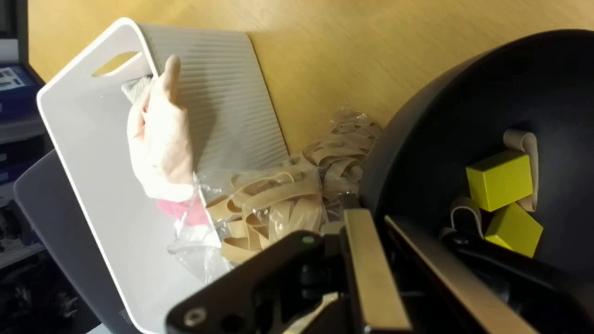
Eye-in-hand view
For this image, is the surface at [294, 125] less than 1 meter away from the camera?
Yep.
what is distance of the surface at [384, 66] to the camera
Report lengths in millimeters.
358 millimeters.
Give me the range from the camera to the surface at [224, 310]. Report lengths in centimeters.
Somewhere near 8.5 centimeters.
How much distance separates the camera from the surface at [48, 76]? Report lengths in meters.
Somewhere near 0.852 meters.
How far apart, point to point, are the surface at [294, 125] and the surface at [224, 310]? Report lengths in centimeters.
Best guess: 37.9 centimeters.
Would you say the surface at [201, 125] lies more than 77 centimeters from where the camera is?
Nope.
